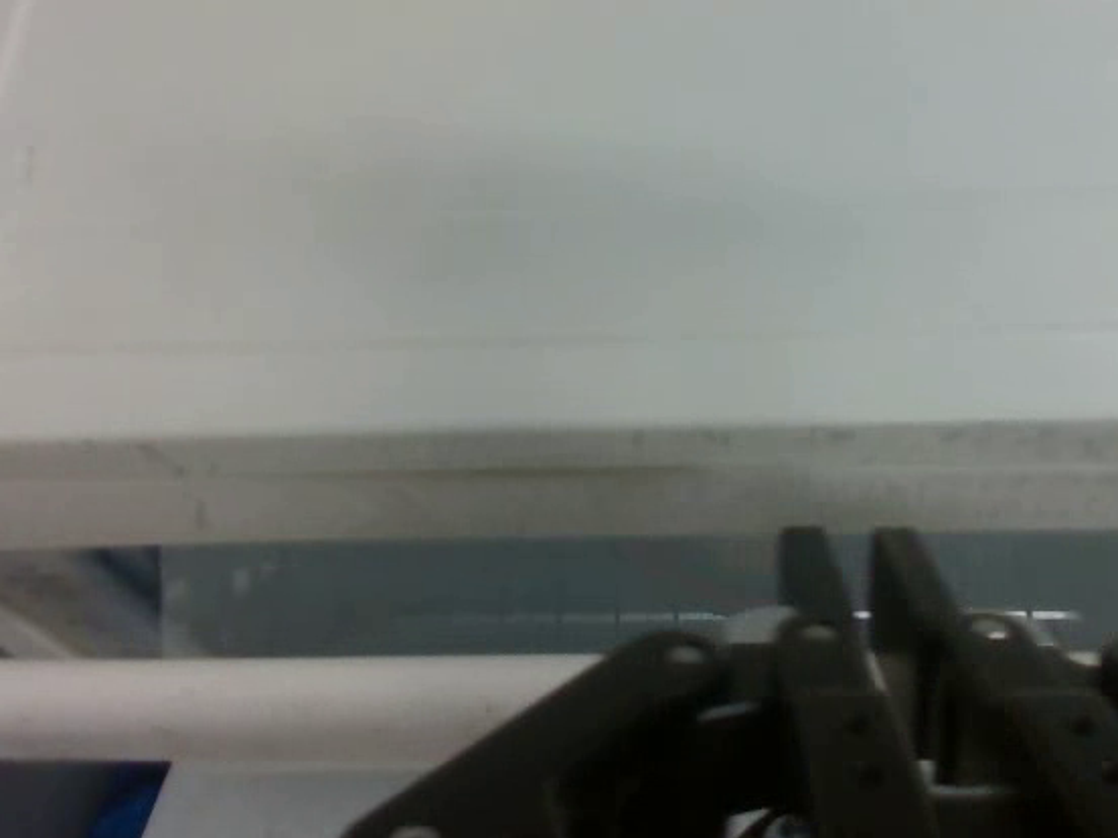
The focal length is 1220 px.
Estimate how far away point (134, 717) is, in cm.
23.4
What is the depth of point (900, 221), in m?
0.256
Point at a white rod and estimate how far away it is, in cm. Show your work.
Position in the image: (235, 711)
Endpoints: (296, 660), (297, 763)
Span in pixels = √((297 − 296)² + (763 − 660)²) = 103 px
Physical span ≈ 2.0 cm
Depth = focal length × physical span / span in pixels = 1220 × 2.0 / 103 = 23.7 cm
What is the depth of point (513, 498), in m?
0.259
